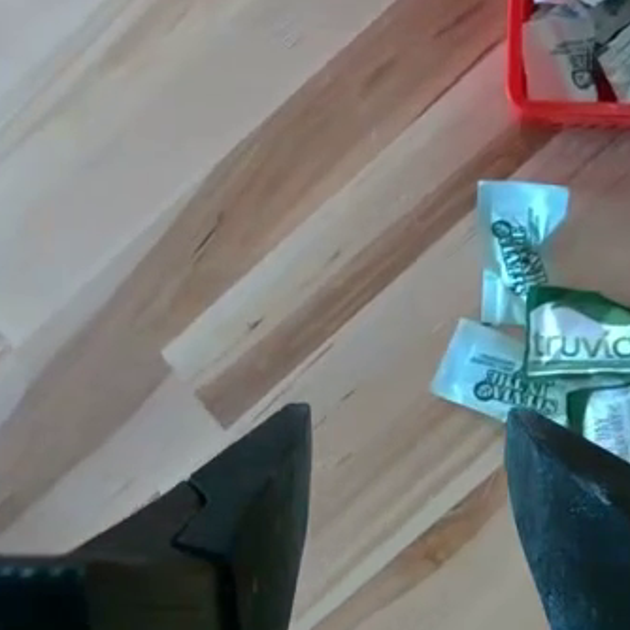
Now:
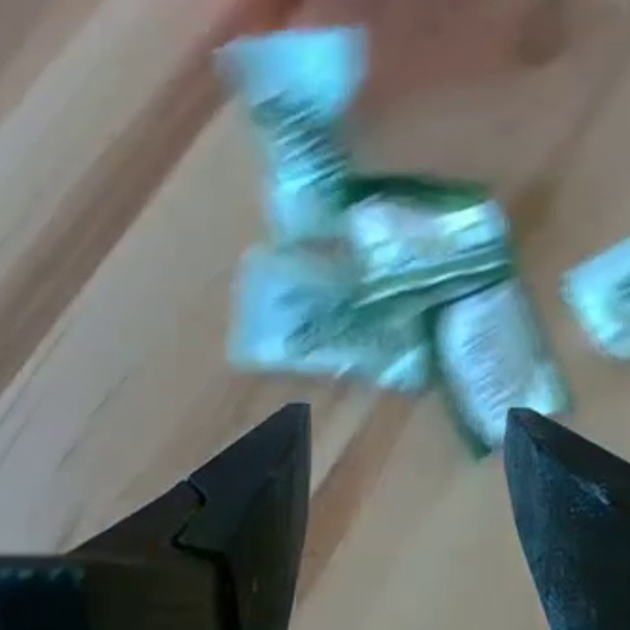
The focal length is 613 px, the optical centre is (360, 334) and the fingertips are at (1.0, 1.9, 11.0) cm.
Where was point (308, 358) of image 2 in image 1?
[485, 403]
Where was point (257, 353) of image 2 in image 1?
[452, 390]
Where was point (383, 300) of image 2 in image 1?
[546, 376]
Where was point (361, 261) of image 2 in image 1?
[536, 345]
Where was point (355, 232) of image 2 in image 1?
[537, 325]
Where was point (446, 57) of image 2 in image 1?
out of view
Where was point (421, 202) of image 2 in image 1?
[593, 313]
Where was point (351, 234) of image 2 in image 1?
[534, 325]
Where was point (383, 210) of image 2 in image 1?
[563, 312]
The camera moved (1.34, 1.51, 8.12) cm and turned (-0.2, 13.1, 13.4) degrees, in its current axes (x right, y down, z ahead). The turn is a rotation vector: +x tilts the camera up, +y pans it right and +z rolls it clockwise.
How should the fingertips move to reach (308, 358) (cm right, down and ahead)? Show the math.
Match in image 1: (485, 403)
Lens distortion: small
Corrected for the turn = (485, 403) rotated by (0.2, -13.1, -13.4) degrees = (356, 385)
Shift in x = 356 - 308 = 48 px
Pixels from centre = 356 - 360 = -4 px
Depth = (focal length * move right - pixels from centre * move ahead) / shift = (613 * 1.34 - (-4) * 8.12) / 48 = (821.42 - (-32.48)) / 48 = 853.9 / 48 = 17.8 cm
Right of the camera = (x - centre x) * depth / focal length = (308 - 360) * 17.8 / 613 = -1.5 cm
Down from the camera = (y - centre y) * depth / focal length = (358 - 334) * 17.8 / 613 = 0.7 cm
From the fingertips = (right, down, depth) - fingertips = (-1.5, 0.7, 17.8) - (1.0, 1.9, 11.0) = (-2.5, -1.2, 6.8) cm
Between the fingers? no
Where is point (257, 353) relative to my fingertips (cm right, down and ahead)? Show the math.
Match in image 1: (452, 390)
Lens distortion: small
Corrected for the turn = (452, 390) rotated by (0.2, -13.1, -13.4) degrees = (322, 381)
Shift in x = 322 - 257 = 65 px
Pixels from centre = 322 - 360 = -38 px
Depth = (focal length * move right - pixels from centre * move ahead) / shift = (613 * 1.34 - (-38) * 8.12) / 65 = (821.42 - (-308.56)) / 65 = 1129.98 / 65 = 17.4 cm
Right of the camera = (x - centre x) * depth / focal length = (257 - 360) * 17.4 / 613 = -2.9 cm
Down from the camera = (y - centre y) * depth / focal length = (353 - 334) * 17.4 / 613 = 0.5 cm
From the fingertips = (right, down, depth) - fingertips = (-2.9, 0.5, 17.4) - (1.0, 1.9, 11.0) = (-3.9, -1.4, 6.4) cm
Between the fingers? no
